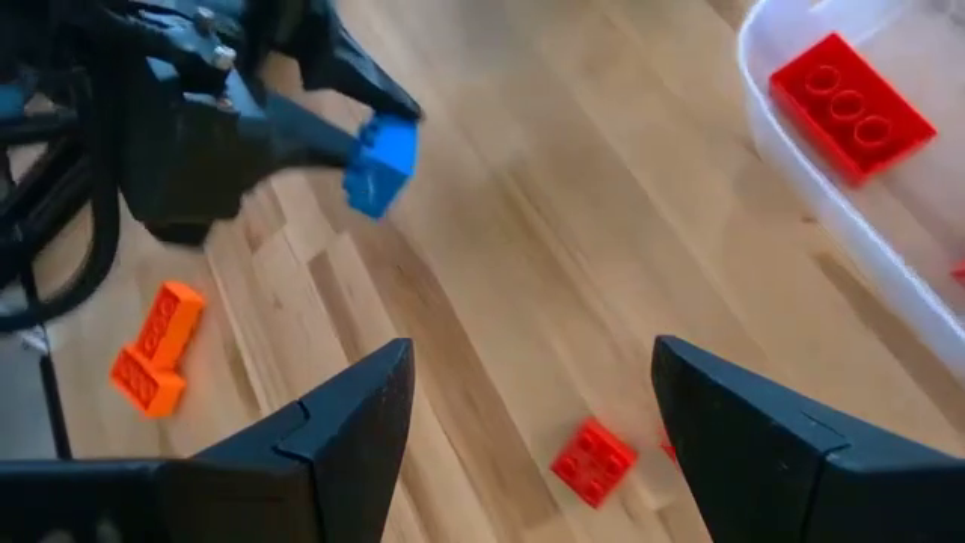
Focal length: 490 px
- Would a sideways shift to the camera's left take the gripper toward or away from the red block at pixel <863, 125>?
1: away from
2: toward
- 1: away from
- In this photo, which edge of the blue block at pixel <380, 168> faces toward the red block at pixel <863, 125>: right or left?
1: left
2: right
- 2: right
